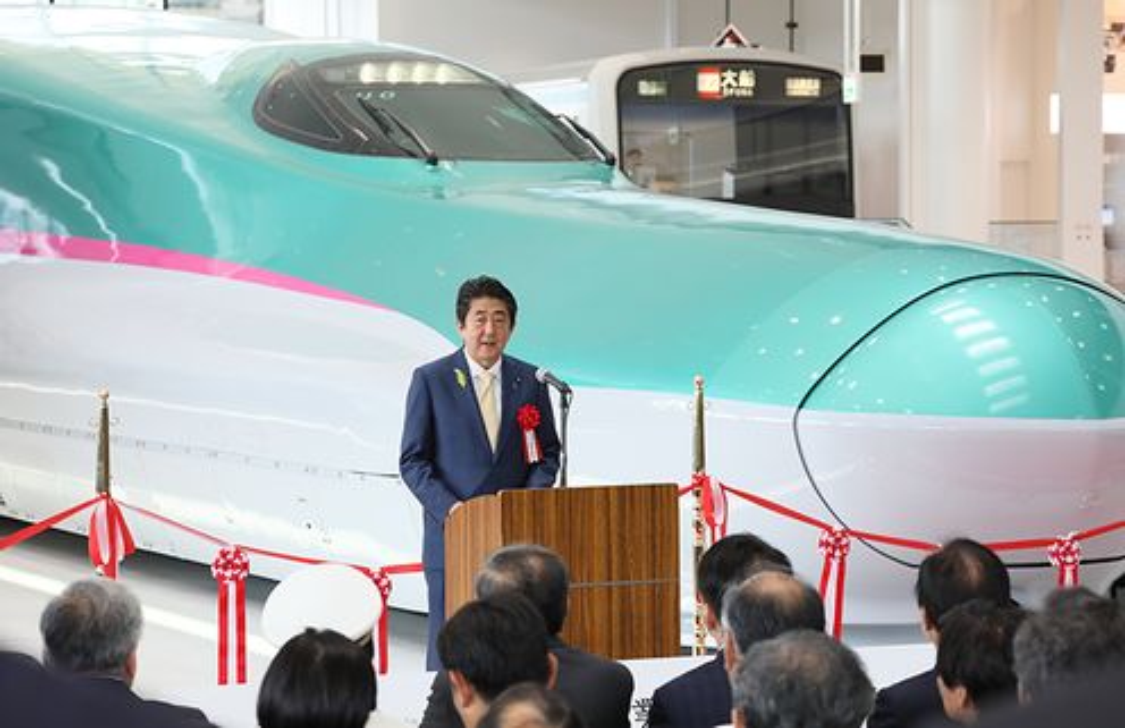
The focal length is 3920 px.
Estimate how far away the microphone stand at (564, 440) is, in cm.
1086.3
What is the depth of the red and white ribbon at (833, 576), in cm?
1169.5
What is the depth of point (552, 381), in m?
10.555
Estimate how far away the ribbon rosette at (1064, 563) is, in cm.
1185.2
